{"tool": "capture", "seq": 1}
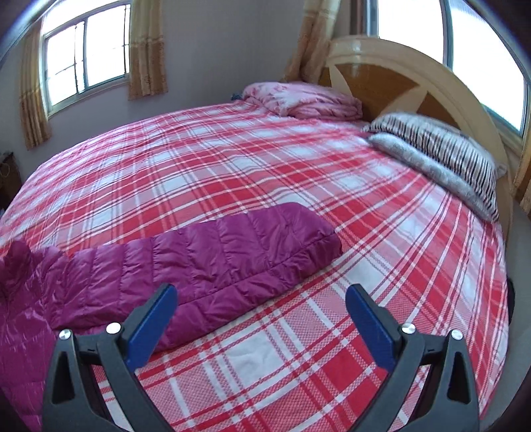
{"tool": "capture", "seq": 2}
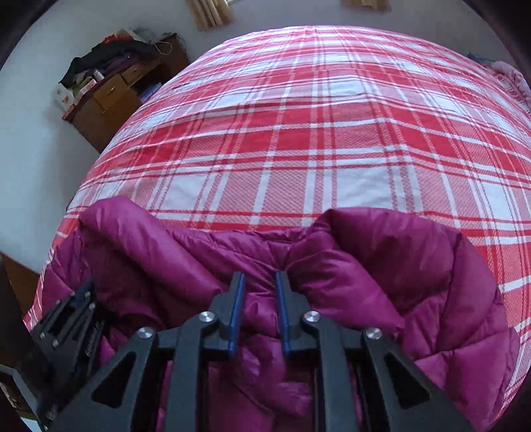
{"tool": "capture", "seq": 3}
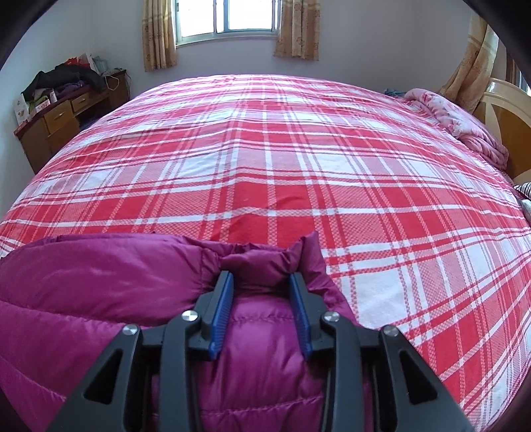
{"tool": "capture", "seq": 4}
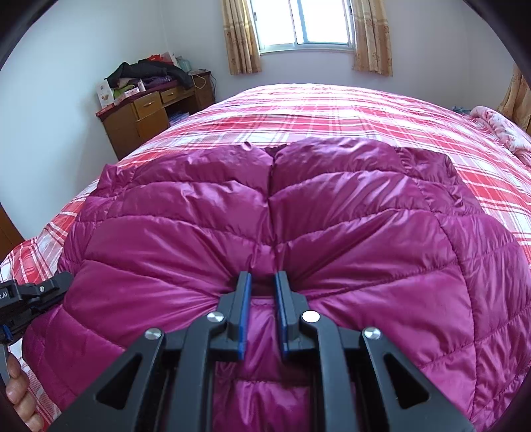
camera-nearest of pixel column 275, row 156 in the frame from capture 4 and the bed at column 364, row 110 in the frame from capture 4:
Pixel column 275, row 156 in the frame from capture 4
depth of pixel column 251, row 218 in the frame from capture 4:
13.1 cm
